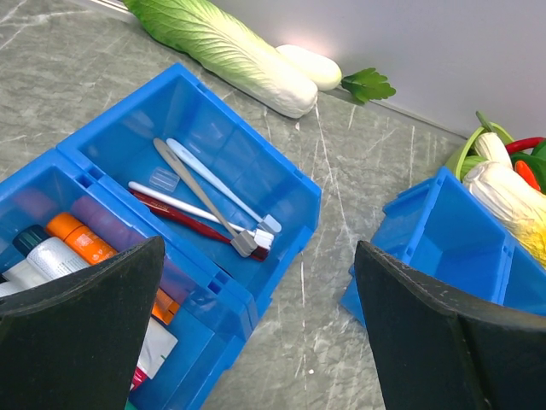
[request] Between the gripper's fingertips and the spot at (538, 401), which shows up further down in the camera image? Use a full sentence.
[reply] In the camera image, the spot at (538, 401) appears further down.
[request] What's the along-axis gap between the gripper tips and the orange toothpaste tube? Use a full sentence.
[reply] Along the gripper's pointing direction, the orange toothpaste tube lies ahead of the fingertips by 104 mm.
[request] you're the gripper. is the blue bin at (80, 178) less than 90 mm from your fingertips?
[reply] Nope.
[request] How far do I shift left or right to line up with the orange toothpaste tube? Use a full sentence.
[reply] The lateral shift required before the jaws line up with the orange toothpaste tube is 194 mm to the left.
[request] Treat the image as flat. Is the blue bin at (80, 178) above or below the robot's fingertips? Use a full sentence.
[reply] The blue bin at (80, 178) appears above the robot's fingertips in the image.
